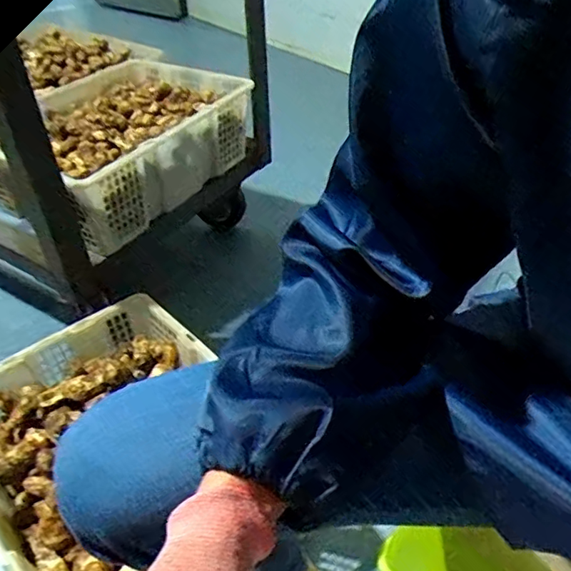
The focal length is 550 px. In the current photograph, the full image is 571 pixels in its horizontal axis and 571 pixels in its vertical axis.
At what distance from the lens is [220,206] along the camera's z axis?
3.856ft

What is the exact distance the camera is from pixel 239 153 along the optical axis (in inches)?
45.31

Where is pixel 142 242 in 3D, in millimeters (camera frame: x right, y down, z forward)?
(-264, -80, 1011)

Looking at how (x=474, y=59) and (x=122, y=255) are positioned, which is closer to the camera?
(x=474, y=59)

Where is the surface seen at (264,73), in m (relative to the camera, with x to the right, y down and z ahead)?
(-0.044, -0.440, 1.139)

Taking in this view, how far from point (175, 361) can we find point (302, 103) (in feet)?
2.58

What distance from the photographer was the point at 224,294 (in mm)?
1361

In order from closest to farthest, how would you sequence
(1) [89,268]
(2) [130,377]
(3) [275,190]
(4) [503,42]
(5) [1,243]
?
(4) [503,42], (2) [130,377], (1) [89,268], (5) [1,243], (3) [275,190]

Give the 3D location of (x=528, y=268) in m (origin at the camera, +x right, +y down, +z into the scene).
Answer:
(0.120, -0.008, 0.270)

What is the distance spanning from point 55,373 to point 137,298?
0.18 m

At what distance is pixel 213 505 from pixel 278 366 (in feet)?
0.28

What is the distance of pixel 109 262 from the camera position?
97.2cm

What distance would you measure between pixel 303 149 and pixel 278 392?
1.19 m

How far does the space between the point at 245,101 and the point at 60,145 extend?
36.4cm

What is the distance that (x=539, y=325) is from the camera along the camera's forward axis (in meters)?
0.29

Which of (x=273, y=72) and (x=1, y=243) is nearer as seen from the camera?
(x=1, y=243)

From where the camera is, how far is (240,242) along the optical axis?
51.58 inches

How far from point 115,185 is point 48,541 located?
1.681 ft

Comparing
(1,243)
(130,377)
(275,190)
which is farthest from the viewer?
(275,190)

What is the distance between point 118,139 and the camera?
0.97 m

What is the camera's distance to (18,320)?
4.179 feet

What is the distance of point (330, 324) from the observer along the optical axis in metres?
0.33

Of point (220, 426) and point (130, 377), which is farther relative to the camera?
point (130, 377)
